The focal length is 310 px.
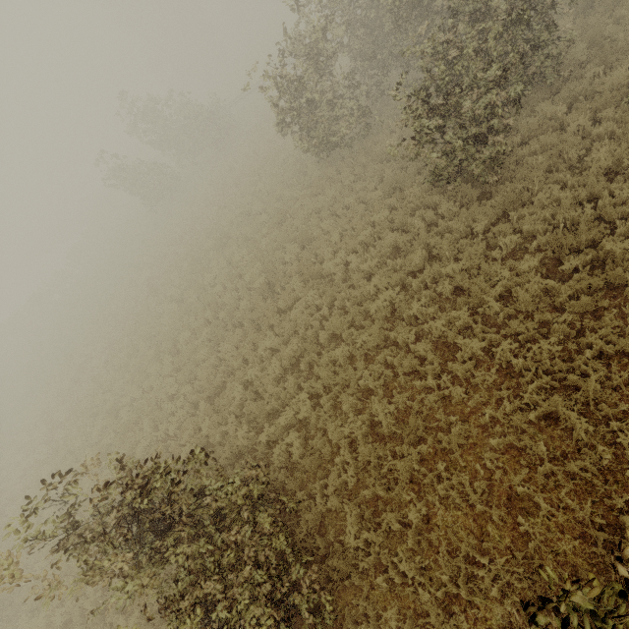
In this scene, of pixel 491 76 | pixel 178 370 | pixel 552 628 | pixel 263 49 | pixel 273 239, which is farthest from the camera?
pixel 263 49

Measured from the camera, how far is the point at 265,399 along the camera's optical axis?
9281 millimetres

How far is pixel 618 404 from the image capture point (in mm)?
5543

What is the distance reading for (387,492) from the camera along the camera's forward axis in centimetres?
674

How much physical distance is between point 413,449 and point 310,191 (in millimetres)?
12291

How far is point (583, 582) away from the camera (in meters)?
4.71

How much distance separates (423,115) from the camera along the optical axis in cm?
807

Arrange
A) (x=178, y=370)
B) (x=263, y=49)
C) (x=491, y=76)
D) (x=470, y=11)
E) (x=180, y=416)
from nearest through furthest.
(x=491, y=76) < (x=470, y=11) < (x=180, y=416) < (x=178, y=370) < (x=263, y=49)

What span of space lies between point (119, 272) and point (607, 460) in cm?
2837

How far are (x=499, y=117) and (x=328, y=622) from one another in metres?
11.5

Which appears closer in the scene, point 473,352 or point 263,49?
point 473,352

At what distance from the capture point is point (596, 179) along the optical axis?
7.87 m

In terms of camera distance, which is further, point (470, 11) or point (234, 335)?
point (234, 335)

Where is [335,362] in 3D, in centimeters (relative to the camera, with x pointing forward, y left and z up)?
(930, -62, -141)

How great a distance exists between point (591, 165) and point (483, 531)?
8.80 m

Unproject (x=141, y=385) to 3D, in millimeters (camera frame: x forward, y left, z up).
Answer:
(13773, 7597, -3121)

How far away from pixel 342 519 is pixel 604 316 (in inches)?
267

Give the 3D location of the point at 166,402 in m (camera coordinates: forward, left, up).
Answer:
(12.17, 5.72, -3.40)

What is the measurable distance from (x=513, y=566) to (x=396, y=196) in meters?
10.8

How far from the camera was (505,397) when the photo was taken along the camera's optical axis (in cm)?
632

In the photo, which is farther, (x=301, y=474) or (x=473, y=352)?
(x=301, y=474)

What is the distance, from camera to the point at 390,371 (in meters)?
8.20
